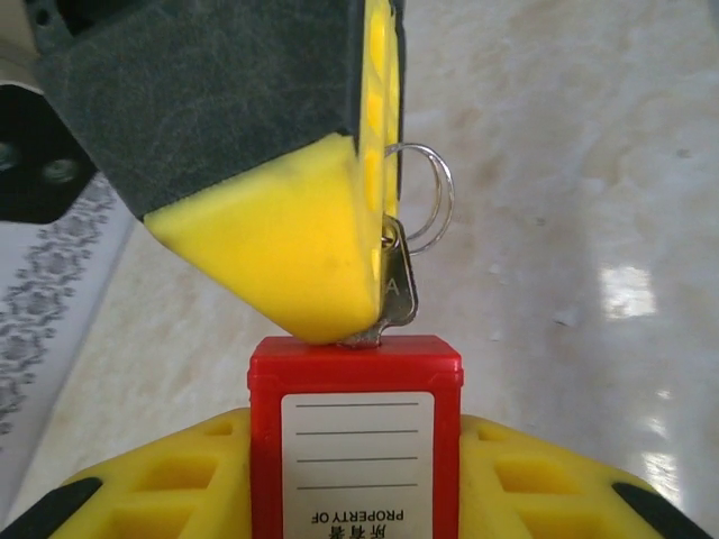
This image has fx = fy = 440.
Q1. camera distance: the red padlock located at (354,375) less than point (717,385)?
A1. yes

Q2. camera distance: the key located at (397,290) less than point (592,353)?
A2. yes

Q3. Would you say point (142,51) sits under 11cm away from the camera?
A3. yes

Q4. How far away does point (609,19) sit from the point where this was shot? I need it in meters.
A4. Its depth is about 0.339m.

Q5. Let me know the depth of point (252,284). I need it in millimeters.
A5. 74mm from the camera.

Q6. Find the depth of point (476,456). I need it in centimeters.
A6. It's about 7.1cm away.

